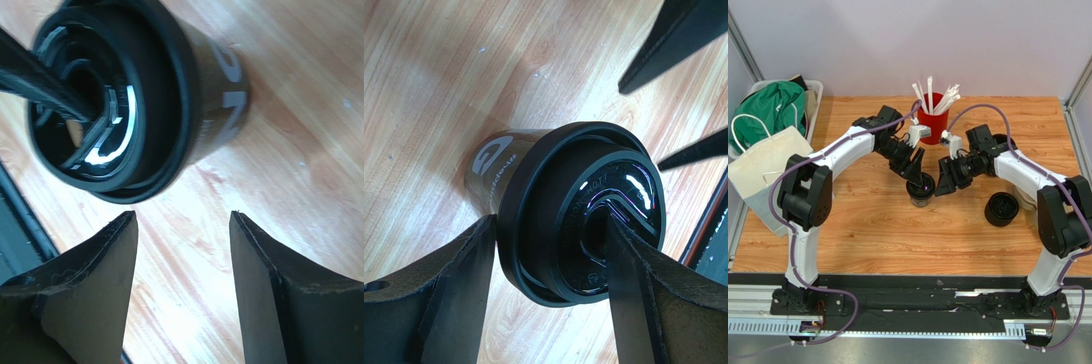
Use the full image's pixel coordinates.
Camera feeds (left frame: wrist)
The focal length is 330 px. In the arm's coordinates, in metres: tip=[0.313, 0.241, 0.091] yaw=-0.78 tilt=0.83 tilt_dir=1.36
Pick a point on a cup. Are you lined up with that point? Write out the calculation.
Cup: pixel (213, 84)
Where the gripper would land if it went straight down: (243, 184)
Error right in the picture ≈ 0.011 m, ignoring height (the point only appears left of the landing spot because of the viewpoint)
Error up in the picture ≈ 0.060 m
Picture right, in the arm's axes = (cos(yaw), sin(yaw)) = (cos(-0.78), sin(-0.78)) = (0.711, -0.703)
Picture up, in the arm's axes = (-sin(yaw), cos(yaw)) = (0.703, 0.711)
Move = error right * picture right + error up * picture up = 0.011 * (0.711, -0.703) + 0.060 * (0.703, 0.711) = (0.050, 0.035) m
New position = tip + move = (0.313, 0.241) + (0.050, 0.035) = (0.363, 0.276) m
Distance to move = sqrt(0.050^2 + 0.035^2) = 0.061 m
Lined up (within 0.02 m)? 0.061 >= 0.02, so no
